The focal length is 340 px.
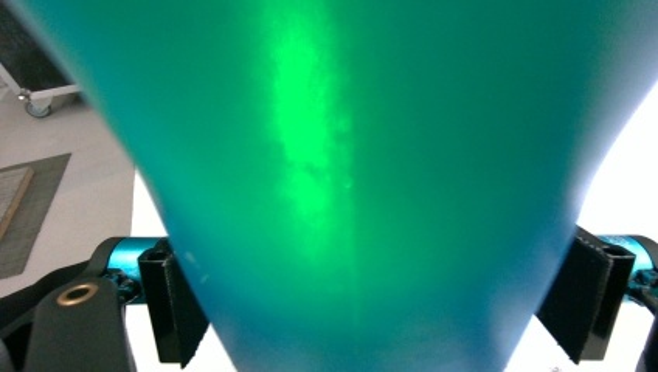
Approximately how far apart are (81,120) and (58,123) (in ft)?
0.43

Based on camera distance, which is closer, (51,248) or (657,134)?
(657,134)

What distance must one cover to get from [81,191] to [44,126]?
735 mm

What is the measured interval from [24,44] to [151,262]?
86.10 inches

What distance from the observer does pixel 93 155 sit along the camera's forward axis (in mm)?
1524

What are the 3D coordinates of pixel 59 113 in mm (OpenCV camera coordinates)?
(-1486, -396, 1850)

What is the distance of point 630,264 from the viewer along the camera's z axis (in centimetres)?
6.7

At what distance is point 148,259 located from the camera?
0.228 feet

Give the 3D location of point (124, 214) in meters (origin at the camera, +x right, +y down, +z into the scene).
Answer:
(-0.748, 0.108, 1.232)

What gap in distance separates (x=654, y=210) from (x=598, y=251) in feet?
0.53

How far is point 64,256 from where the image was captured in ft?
3.65

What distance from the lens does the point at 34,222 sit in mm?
1244

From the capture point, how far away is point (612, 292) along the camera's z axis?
0.226ft

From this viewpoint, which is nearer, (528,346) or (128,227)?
(528,346)

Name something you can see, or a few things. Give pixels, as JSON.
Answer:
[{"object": "bottle", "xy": [342, 179]}]

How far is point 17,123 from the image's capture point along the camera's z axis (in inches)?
71.73

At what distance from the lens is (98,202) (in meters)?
1.29

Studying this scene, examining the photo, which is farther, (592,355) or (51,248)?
(51,248)
